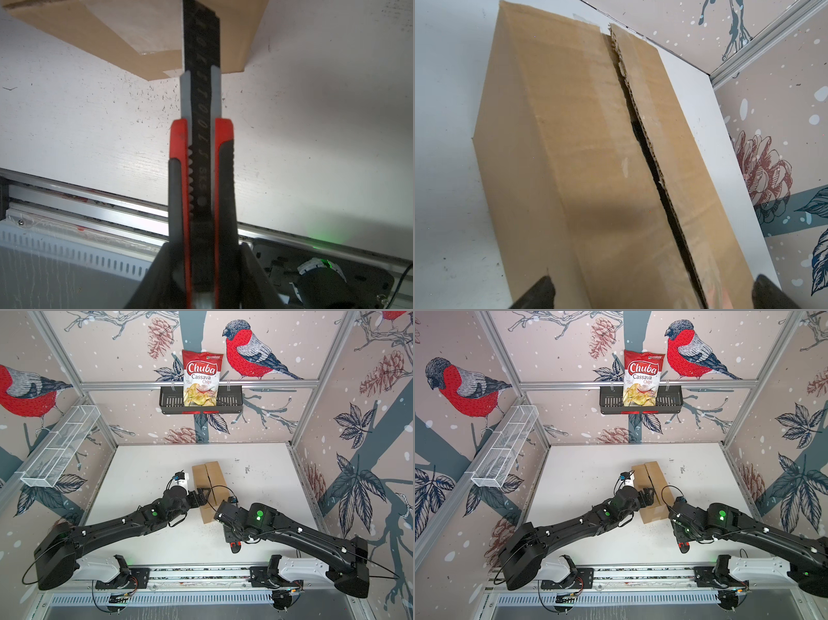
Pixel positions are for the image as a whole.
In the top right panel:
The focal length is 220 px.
Q1. Left or right: which way must the jaws travel to line up with the box at (594, 172)?
A1. left

Q2. Teleop question: on the wrist feed, do I drive up or down to aim at the box at (594, 172)?
A2. up

